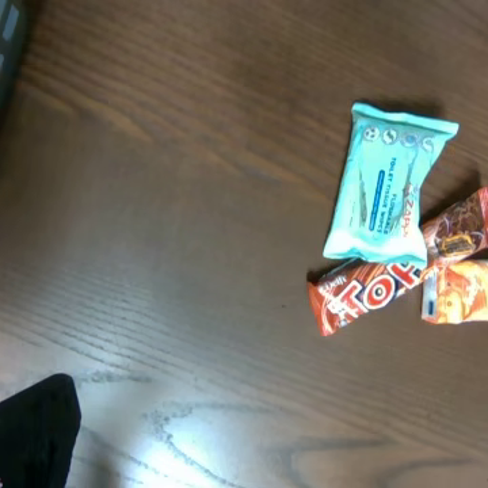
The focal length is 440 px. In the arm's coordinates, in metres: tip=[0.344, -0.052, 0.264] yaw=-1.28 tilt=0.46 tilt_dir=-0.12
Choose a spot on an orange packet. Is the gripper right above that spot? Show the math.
Orange packet: pixel (469, 285)
Where the gripper would land: (218, 272)
Error right in the image ≈ 0.208 m
Error up in the image ≈ -0.008 m
Image right, in the arm's axes = (cos(yaw), sin(yaw)) = (cos(-1.28), sin(-1.28)) = (0.287, -0.958)
Image up, in the arm's axes = (-sin(yaw), cos(yaw)) = (0.958, 0.287)
Move = error right × image right + error up × image up = 0.208 × (0.287, -0.958) + (-0.008) × (0.958, 0.287) = (0.052, -0.202) m
Goal = tip + move = (0.344, -0.052) + (0.052, -0.202) = (0.396, -0.254) m
Distance to move = √(0.052² + (-0.202)²) = 0.209 m
Lined up (within 0.02 m)? 0.209 ≥ 0.02, so no
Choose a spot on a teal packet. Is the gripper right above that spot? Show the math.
Teal packet: pixel (397, 140)
Where the gripper would land: (218, 272)
Error right in the image ≈ 0.137 m
Error up in the image ≈ 0.108 m
Image right, in the arm's axes = (cos(yaw), sin(yaw)) = (cos(-1.28), sin(-1.28)) = (0.287, -0.958)
Image up, in the arm's axes = (-sin(yaw), cos(yaw)) = (0.958, 0.287)
Move = error right × image right + error up × image up = 0.137 × (0.287, -0.958) + 0.108 × (0.958, 0.287) = (0.143, -0.100) m
Goal = tip + move = (0.344, -0.052) + (0.143, -0.100) = (0.487, -0.152) m
Distance to move = √(0.143² + (-0.100)²) = 0.174 m
Lined up (within 0.02 m)? 0.174 ≥ 0.02, so no
